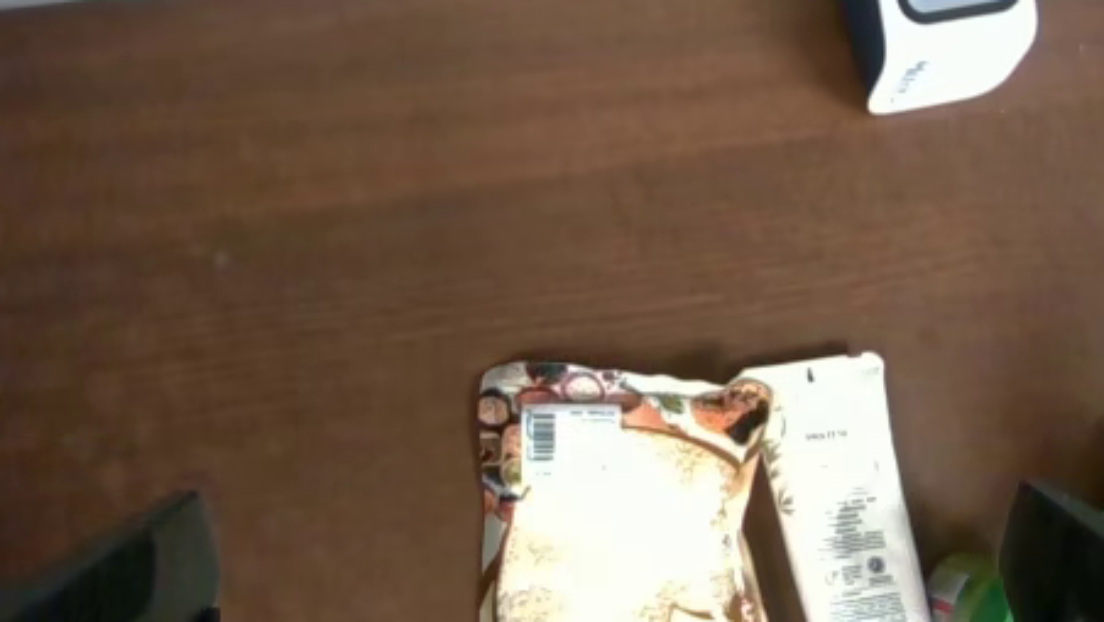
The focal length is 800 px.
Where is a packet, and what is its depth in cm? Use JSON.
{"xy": [620, 451], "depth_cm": 39.4}
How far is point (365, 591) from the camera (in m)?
0.39
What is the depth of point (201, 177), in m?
0.44
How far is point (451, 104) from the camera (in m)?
0.46
